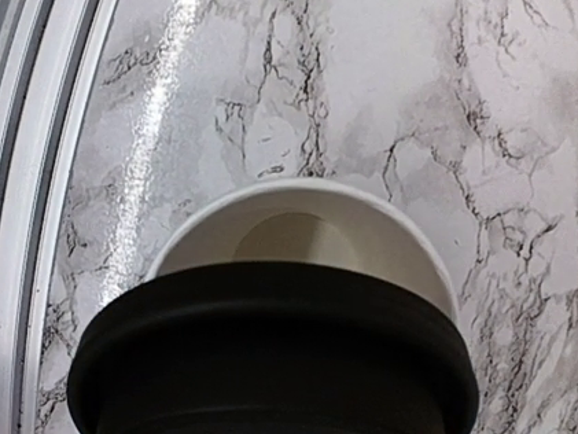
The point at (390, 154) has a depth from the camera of 22.3 cm.
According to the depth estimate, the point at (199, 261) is 22.2 cm from the camera.
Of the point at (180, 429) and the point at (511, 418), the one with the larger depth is the point at (511, 418).
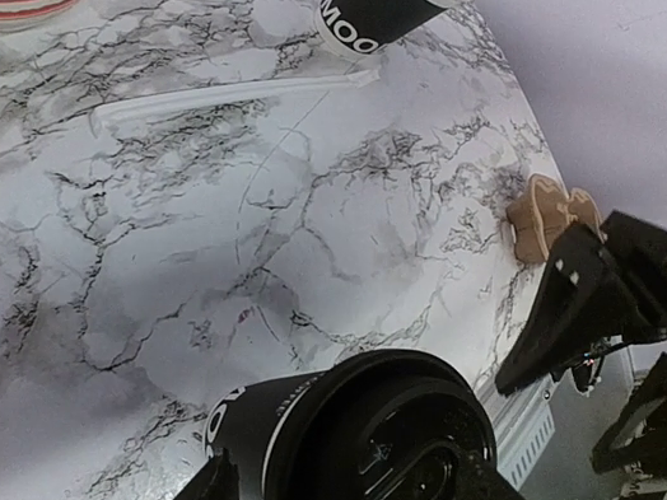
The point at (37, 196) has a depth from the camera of 17.6 cm.
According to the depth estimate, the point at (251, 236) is 24.4 cm from the camera.
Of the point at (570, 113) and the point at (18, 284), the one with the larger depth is the point at (570, 113).
